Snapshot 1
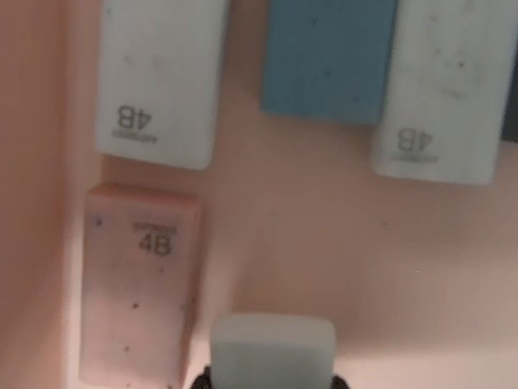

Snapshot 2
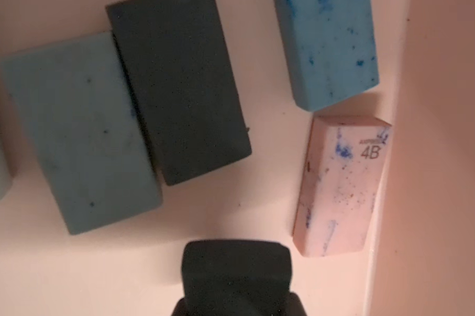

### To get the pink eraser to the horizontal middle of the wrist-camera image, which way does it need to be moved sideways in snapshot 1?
right

